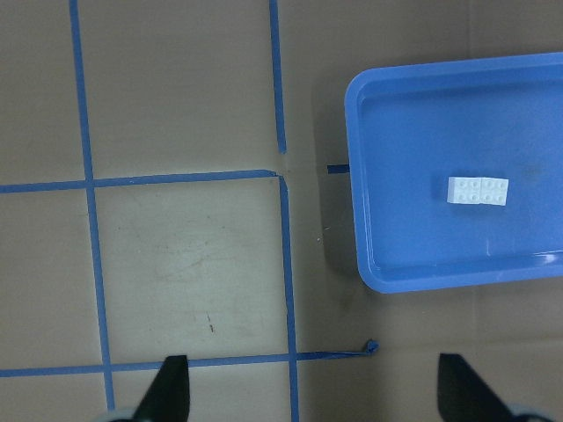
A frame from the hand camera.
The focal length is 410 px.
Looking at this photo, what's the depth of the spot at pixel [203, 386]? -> approximately 20.9 inches
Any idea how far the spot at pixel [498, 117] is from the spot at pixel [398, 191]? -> approximately 6.0 inches
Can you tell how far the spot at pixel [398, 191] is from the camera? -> approximately 20.2 inches
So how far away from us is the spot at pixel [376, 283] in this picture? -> approximately 19.4 inches
